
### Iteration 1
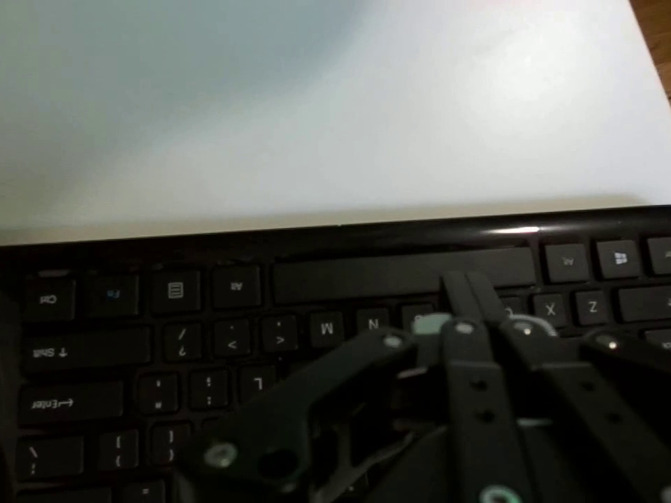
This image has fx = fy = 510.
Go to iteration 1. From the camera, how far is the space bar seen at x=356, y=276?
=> I'd estimate 216 millimeters.

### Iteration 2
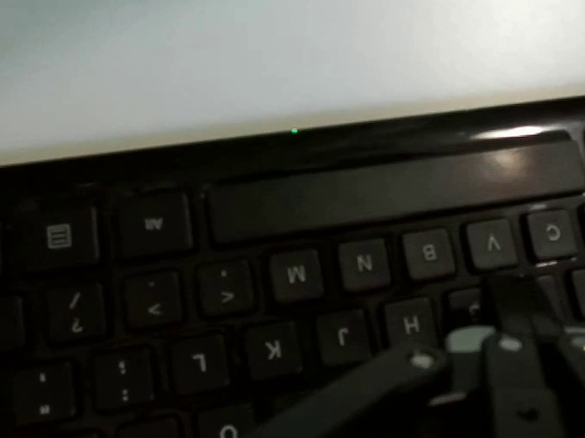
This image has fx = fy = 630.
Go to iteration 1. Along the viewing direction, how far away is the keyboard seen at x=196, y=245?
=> The keyboard seen at x=196, y=245 sits about 220 millimeters away.
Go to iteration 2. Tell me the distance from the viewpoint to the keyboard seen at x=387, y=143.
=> That's 190 millimeters.
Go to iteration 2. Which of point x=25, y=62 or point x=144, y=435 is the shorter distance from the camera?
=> Point x=144, y=435, by the look of it.
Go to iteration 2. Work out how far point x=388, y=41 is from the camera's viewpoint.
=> Its depth is about 212 millimeters.
